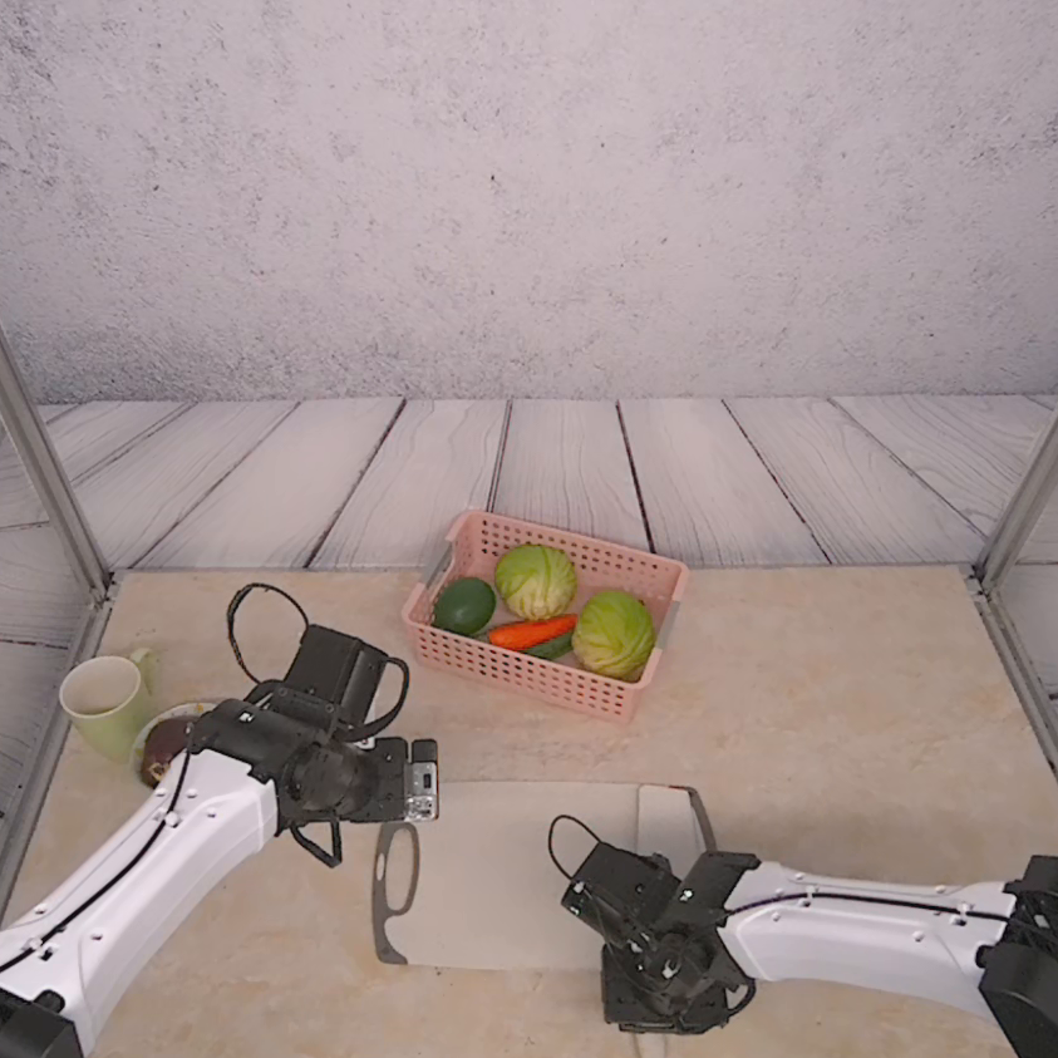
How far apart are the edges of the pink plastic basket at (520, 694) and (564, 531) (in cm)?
23.0
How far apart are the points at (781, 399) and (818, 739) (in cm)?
38.9
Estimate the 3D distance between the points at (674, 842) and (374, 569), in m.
0.544
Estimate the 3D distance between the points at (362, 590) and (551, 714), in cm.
31.4
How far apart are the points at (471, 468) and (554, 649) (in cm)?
24.1
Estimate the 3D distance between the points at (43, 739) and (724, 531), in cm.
88.0
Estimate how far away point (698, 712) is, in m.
1.092
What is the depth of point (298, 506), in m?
1.203
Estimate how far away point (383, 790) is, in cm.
75.6
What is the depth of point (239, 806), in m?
0.548
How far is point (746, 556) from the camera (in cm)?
126.6
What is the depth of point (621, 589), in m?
1.187
